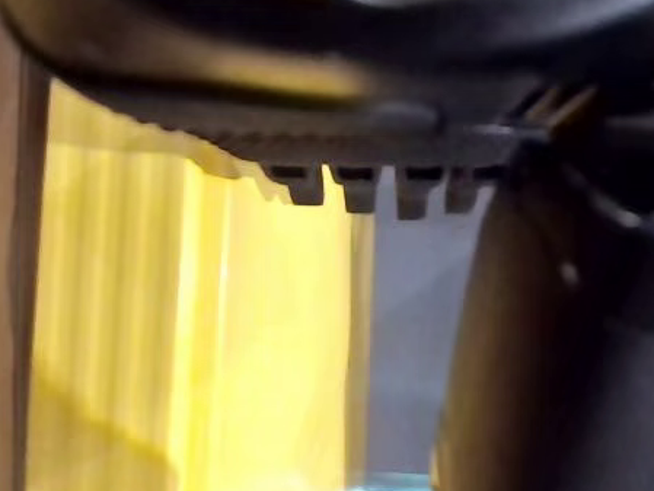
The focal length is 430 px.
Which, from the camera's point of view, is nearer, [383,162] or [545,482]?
[545,482]

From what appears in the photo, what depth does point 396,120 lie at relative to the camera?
50mm

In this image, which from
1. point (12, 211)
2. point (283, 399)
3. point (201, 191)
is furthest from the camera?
point (12, 211)

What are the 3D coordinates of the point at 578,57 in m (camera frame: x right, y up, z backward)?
(0.025, 0.019, -0.040)

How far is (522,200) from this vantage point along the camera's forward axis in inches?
2.18

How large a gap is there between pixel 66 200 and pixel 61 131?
0.75 inches

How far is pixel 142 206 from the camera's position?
0.422ft

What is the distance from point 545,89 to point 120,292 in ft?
0.40

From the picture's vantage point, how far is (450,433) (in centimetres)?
7.1

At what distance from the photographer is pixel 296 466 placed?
0.791 feet

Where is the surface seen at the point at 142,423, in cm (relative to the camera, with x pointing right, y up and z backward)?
(-5.2, -5.1, -13.2)

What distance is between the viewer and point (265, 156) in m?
0.07

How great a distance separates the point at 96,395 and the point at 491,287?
123 millimetres

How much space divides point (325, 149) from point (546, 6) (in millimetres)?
35

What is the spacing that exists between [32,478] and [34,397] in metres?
0.03

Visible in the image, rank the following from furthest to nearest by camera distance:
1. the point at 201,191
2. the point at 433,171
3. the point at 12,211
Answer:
the point at 12,211 → the point at 201,191 → the point at 433,171

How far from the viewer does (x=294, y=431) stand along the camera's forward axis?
0.755 ft

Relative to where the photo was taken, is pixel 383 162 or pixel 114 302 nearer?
pixel 383 162

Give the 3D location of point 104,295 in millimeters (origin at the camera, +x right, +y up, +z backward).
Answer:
(-62, -14, -133)

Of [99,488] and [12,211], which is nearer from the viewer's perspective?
[99,488]

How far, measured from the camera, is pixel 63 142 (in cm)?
13.3

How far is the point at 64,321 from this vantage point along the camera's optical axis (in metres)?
0.14

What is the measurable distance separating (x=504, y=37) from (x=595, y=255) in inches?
1.00
